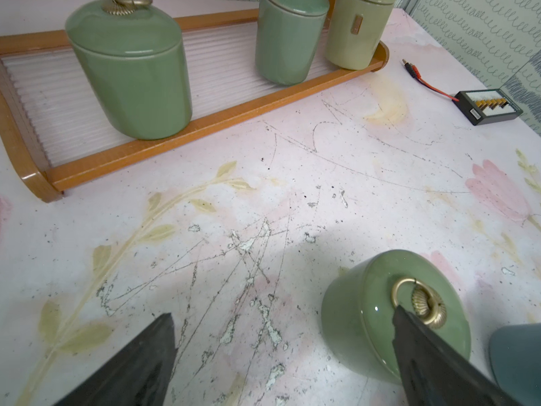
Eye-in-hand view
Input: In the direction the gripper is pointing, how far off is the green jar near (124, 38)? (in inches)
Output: 4.8 in
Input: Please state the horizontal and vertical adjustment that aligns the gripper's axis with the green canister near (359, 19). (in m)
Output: 0.098 m right, 0.150 m up
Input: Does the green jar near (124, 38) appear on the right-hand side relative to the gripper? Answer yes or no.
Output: No
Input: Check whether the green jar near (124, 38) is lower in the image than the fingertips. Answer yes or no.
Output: No
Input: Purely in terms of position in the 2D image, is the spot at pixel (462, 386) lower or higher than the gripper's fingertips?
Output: Lower
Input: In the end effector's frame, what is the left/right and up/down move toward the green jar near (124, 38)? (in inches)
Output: 4.3 in left, 4.3 in up
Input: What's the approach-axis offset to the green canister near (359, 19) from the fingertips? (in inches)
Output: 12.1 in
